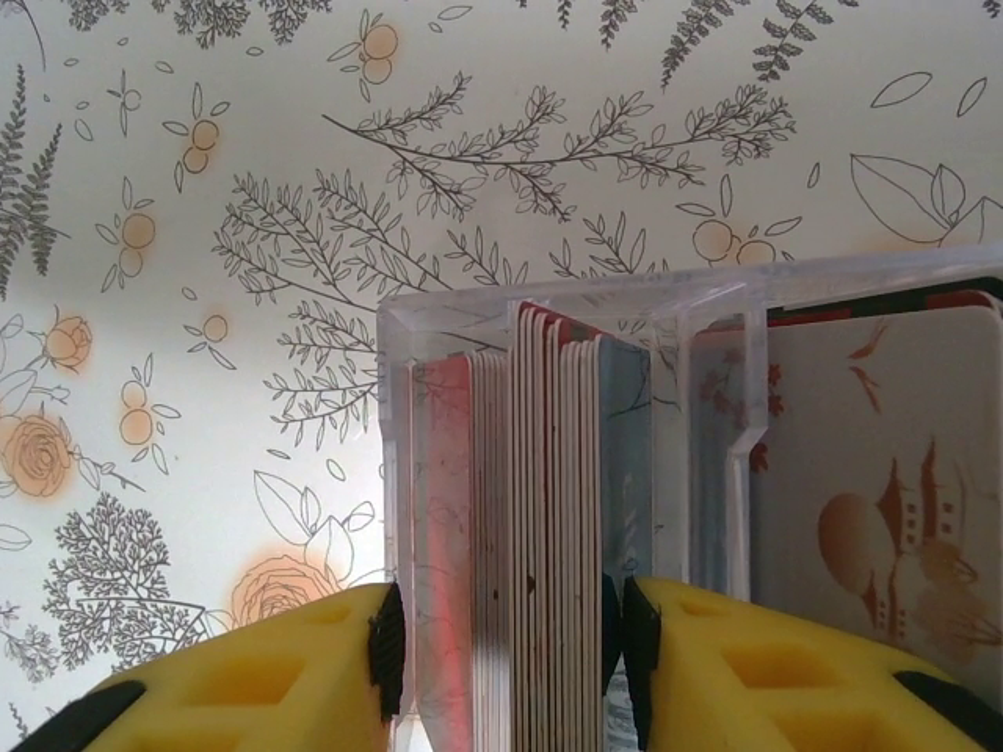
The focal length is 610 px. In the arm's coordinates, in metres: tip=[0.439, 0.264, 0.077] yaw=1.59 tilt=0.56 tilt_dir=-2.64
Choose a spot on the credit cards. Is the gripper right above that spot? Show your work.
Credit cards: at (541, 517)
Where the gripper would land: (513, 608)
Gap right in the picture ≈ 0.006 m
Gap up in the picture ≈ 0.016 m
Picture right, in the arm's axes = (cos(yaw), sin(yaw)) = (cos(1.59), sin(1.59)) = (-0.019, 1.000)
Picture up, in the arm's axes = (-sin(yaw), cos(yaw)) = (-1.000, -0.019)
Move = gap right · picture right + gap up · picture up = 0.006 · (-0.019, 1.000) + 0.016 · (-1.000, -0.019) = (-0.016, 0.006) m
Target = tip + move = (0.439, 0.264) + (-0.016, 0.006) = (0.423, 0.270) m
Length of the move = √((-0.016)² + 0.006²) = 0.017 m
Lined up (within 0.02 m)? 0.017 < 0.02, so yes
